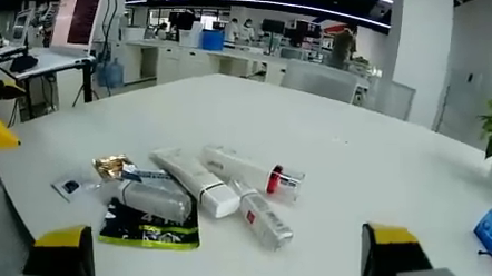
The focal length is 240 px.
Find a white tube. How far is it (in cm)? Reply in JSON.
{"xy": [213, 194], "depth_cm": 28.4}
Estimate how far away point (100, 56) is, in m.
3.435
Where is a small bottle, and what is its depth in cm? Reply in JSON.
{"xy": [265, 224], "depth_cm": 24.7}
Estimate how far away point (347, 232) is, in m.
0.269
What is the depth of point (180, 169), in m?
0.337
